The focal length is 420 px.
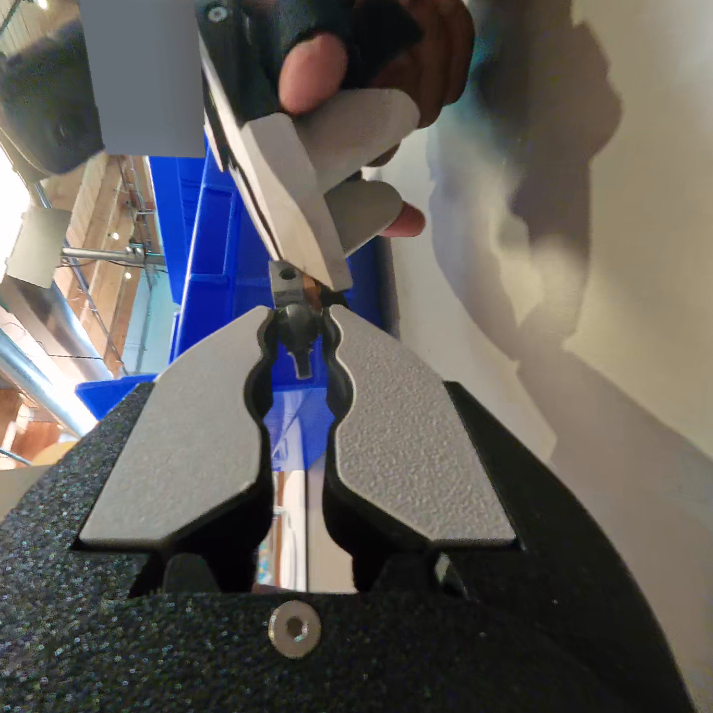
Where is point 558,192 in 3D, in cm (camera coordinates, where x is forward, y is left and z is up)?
(14.4, -6.3, 5.3)

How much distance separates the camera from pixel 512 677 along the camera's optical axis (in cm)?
5.0

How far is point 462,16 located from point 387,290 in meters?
0.15

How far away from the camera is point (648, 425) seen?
0.365ft

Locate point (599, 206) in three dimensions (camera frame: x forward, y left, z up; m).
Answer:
(0.128, -0.067, 0.043)

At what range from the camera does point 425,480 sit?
0.07 metres

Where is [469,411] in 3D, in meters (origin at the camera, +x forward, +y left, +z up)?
(0.091, -0.022, -0.011)

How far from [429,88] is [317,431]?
0.24m

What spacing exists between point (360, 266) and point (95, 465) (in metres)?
0.24

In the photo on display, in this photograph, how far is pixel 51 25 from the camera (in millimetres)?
4308

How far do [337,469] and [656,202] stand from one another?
0.10 m

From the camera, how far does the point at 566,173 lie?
0.461 ft

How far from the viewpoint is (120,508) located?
0.06 m

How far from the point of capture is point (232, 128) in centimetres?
12.8

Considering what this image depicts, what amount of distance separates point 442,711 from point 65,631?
0.145 feet

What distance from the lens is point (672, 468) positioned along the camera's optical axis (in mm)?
105

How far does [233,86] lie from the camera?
118 millimetres
